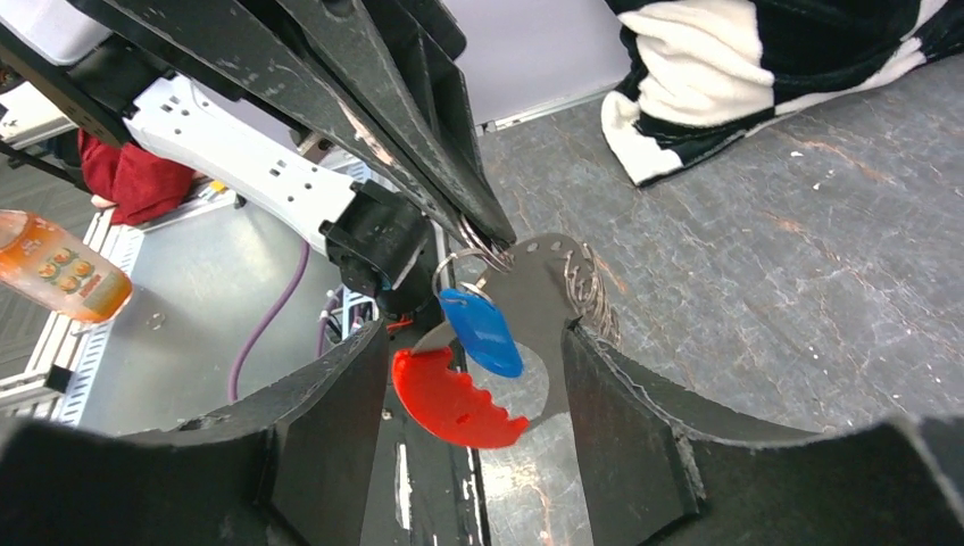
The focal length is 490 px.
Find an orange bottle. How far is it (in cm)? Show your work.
Pixel: (57, 267)
Endpoints: (38, 303), (73, 237)
Size in pixels = √((73 − 38)² + (303 − 237)²) = 75 px
True size ≈ 8.8 cm
Distance = focal length × true size / size in pixels = 490 × 8.8 / 75 = 57.5 cm
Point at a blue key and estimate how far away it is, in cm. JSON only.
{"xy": [482, 331], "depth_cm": 15.7}
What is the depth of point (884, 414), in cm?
36.1
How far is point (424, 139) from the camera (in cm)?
13.7
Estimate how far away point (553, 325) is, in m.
0.173
